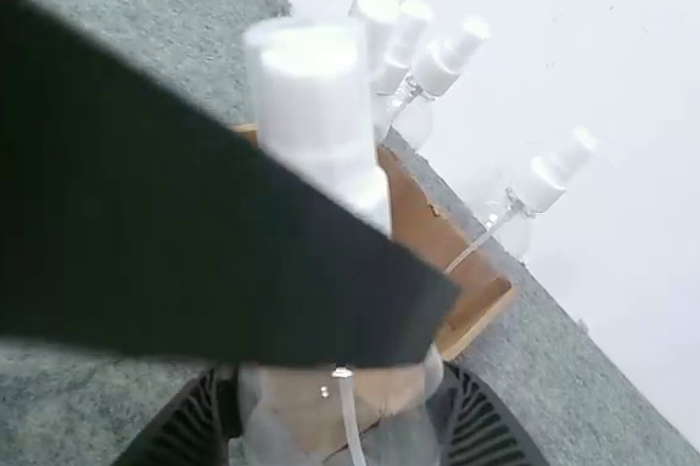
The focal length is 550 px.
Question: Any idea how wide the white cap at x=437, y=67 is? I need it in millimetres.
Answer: About 18 millimetres.

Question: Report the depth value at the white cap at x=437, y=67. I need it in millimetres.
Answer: About 282 millimetres.

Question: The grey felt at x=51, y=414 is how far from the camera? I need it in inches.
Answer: The grey felt at x=51, y=414 sits about 7.7 inches away.

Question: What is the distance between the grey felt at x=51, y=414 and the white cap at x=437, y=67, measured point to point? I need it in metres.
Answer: It comes to 0.230 metres.

